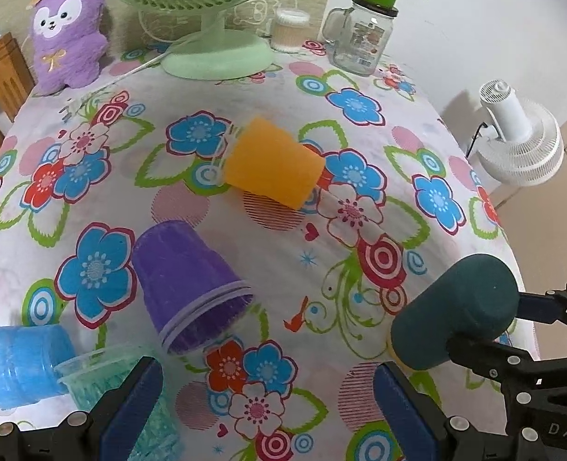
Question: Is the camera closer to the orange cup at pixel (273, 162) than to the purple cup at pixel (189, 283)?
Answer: No.

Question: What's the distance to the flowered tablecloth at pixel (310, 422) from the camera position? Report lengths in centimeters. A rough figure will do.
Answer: Approximately 18 centimeters.

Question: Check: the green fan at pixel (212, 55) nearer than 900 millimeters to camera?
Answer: Yes.

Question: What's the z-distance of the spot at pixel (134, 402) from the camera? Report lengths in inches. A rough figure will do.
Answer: Approximately 3 inches.

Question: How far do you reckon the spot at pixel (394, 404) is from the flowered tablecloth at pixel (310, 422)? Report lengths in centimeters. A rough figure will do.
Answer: Approximately 13 centimeters.

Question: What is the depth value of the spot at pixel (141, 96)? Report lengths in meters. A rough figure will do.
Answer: Approximately 0.32 meters.

